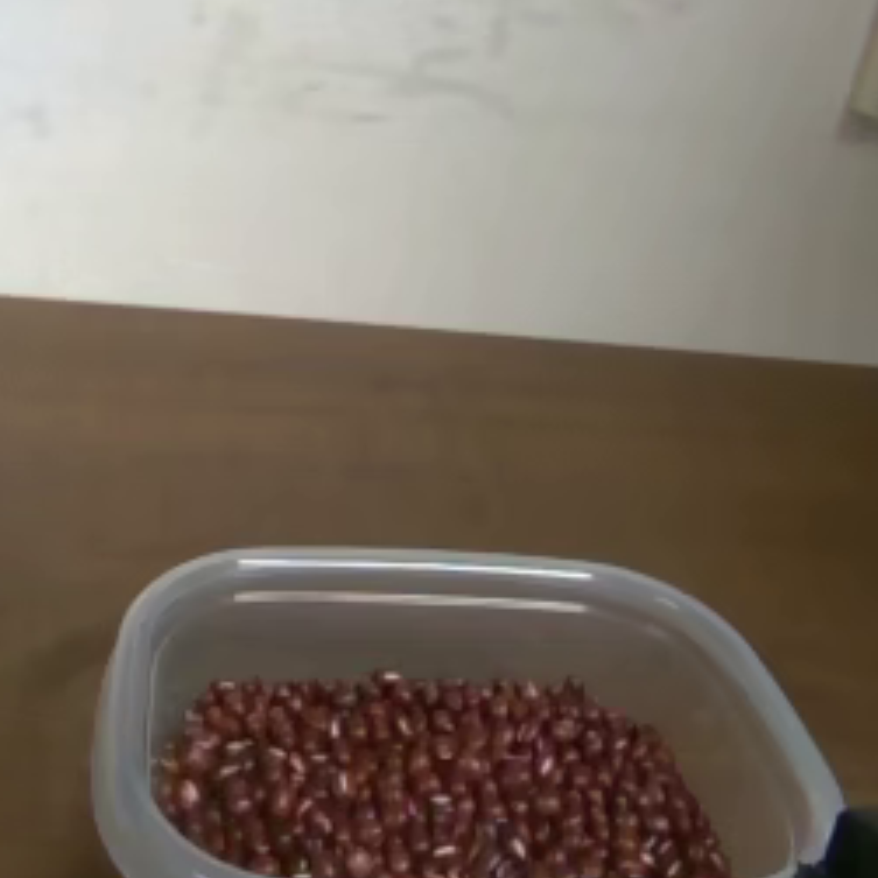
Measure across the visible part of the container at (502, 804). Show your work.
Actual size ≈ 15.8 cm
Endpoints: (96, 804), (837, 804)
Apparent size = 837 - 96 = 741 px
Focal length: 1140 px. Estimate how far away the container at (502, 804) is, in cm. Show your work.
Distance from the camera = focal length · actual size / apparent size = 1140 · 15.8 / 741 = 24.3 cm
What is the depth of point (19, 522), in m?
0.432
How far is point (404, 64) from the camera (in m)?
0.566
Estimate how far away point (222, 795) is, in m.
0.263
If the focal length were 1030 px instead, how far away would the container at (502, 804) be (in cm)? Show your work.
Distance from the camera = focal length · actual size / apparent size = 1030 · 15.8 / 741 = 22.0 cm
